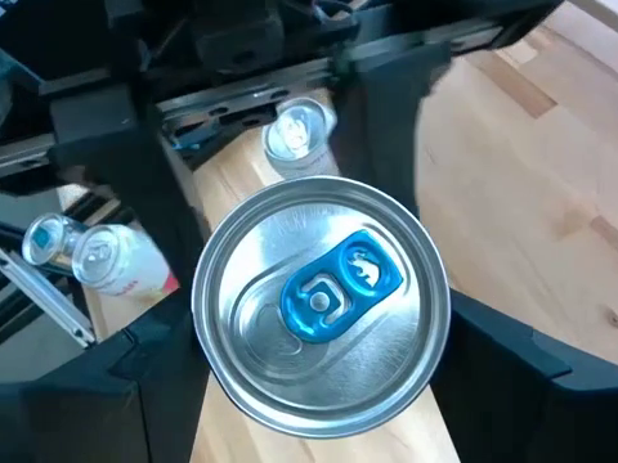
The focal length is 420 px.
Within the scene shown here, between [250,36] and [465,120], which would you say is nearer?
[250,36]

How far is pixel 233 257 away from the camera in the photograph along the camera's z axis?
0.286ft

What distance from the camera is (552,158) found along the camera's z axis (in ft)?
1.21

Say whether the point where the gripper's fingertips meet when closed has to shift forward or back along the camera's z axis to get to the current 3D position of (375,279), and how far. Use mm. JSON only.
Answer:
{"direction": "back", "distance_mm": 22}

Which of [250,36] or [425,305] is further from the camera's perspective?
[250,36]

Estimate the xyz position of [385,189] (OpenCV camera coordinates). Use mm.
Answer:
(22, -12, 124)

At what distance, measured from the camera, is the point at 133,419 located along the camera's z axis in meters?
0.06

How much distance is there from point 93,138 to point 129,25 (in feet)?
0.10

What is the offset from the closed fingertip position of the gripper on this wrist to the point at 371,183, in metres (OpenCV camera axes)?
(0.015, -0.032, 0.017)

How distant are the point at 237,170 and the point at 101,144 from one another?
15.54 inches

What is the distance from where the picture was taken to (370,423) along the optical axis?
8.0cm

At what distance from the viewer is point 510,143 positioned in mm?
387

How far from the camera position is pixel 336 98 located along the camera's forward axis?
143 mm

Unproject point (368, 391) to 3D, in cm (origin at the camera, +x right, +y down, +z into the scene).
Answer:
(1.2, 3.1, 8.2)

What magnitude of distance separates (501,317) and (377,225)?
0.03 m

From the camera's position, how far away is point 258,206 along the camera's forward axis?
8.8 centimetres

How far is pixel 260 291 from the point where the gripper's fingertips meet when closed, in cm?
2.8

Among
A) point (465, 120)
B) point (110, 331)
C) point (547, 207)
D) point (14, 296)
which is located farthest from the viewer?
point (14, 296)

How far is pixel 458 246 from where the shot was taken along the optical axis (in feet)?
1.23

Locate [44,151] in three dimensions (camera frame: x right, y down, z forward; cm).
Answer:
(-7.7, -2.3, 11.7)

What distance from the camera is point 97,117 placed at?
0.10 m

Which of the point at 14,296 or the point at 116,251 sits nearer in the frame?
the point at 116,251

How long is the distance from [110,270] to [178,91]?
0.28 m

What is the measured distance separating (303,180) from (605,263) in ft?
1.10

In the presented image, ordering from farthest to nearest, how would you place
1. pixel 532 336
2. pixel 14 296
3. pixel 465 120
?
1. pixel 14 296
2. pixel 465 120
3. pixel 532 336

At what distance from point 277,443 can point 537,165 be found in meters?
0.34

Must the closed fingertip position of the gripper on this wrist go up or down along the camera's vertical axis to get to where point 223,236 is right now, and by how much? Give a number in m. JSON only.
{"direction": "up", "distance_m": 0.017}
